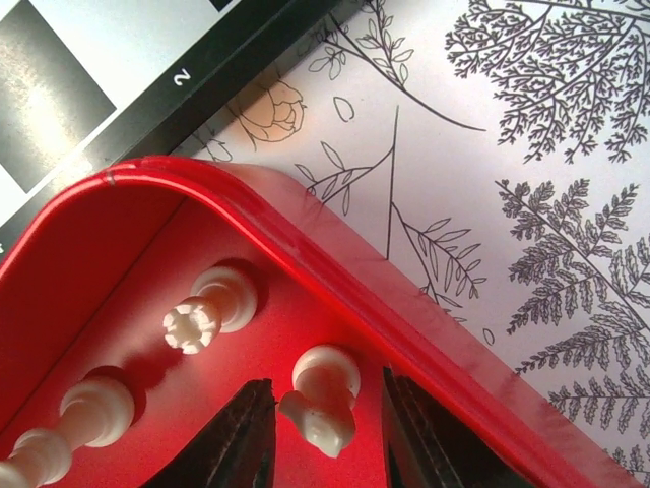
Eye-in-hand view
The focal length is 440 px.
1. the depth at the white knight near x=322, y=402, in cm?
approximately 9.8 cm
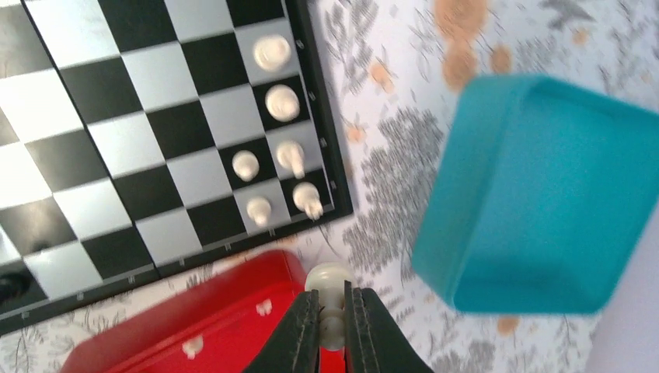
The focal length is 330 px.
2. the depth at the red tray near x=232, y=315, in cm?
approximately 20.4 cm
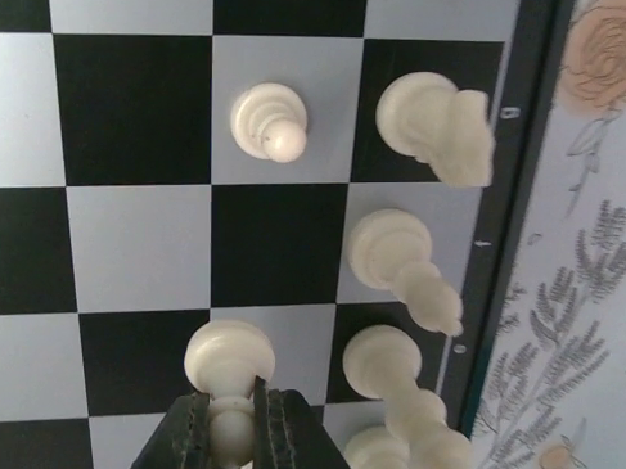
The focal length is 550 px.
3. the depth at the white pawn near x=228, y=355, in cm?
approximately 10.2 cm
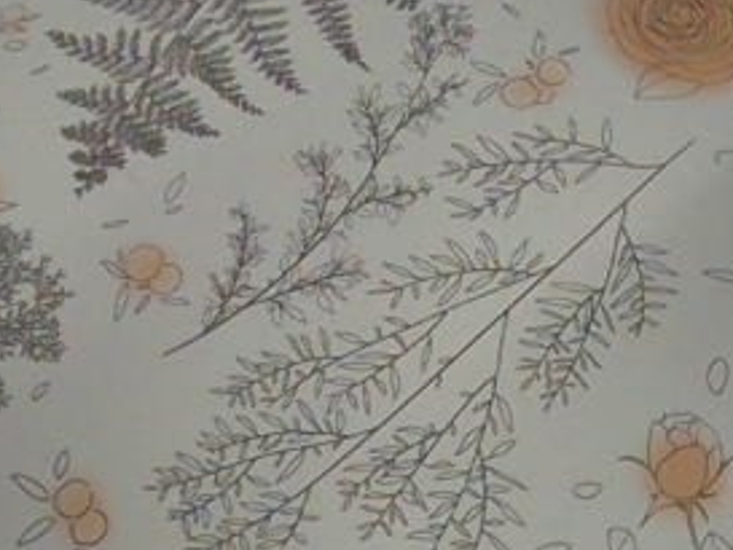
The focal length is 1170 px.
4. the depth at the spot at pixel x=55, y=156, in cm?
approximately 30.4 cm
